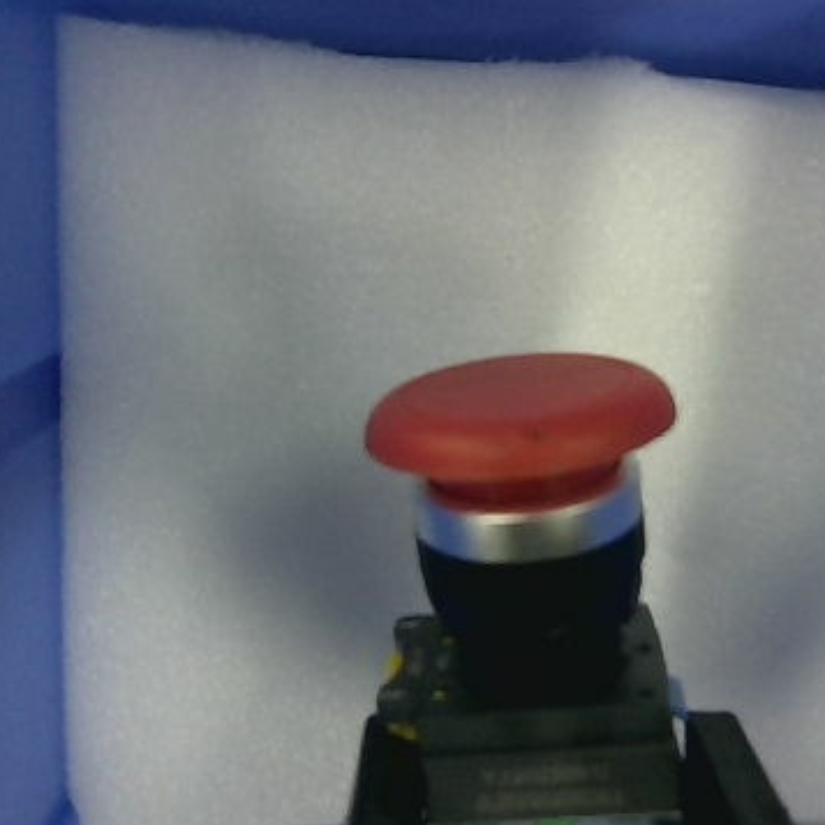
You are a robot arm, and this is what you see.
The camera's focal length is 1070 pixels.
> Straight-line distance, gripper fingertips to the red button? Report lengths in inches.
2.4
